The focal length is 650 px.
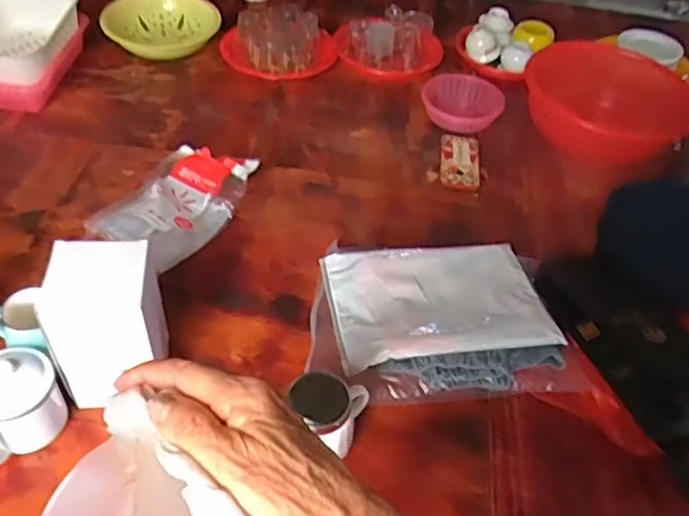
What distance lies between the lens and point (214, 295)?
0.96 m

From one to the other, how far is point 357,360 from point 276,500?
567 mm

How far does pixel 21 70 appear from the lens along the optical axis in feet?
3.99

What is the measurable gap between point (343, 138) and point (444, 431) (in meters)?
0.63

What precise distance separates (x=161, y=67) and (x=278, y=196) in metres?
0.53

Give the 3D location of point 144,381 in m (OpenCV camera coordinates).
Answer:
(-0.104, 0.064, 0.337)

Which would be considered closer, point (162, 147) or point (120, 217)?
point (120, 217)

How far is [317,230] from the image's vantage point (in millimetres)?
1072

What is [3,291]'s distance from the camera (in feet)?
3.08

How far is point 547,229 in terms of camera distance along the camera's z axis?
3.723ft

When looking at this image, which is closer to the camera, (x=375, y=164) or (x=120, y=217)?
(x=120, y=217)

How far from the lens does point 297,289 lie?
0.98 metres

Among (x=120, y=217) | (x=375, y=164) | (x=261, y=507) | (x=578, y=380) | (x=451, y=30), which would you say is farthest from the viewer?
(x=451, y=30)

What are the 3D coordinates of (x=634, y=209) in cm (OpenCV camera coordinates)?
(48.9, -8.2, 108.7)

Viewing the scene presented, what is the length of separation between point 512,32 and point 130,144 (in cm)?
91.2

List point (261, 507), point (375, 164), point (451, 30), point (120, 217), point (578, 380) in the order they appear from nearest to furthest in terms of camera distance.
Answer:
point (261, 507) → point (578, 380) → point (120, 217) → point (375, 164) → point (451, 30)

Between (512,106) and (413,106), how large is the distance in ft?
0.67

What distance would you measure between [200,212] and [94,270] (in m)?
0.33

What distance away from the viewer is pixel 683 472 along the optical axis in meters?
0.79

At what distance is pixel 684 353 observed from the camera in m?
0.82

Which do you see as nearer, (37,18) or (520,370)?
(520,370)

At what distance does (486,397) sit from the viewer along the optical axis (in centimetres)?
87.1

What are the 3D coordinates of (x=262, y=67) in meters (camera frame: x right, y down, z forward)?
(-0.179, -0.416, 1.411)
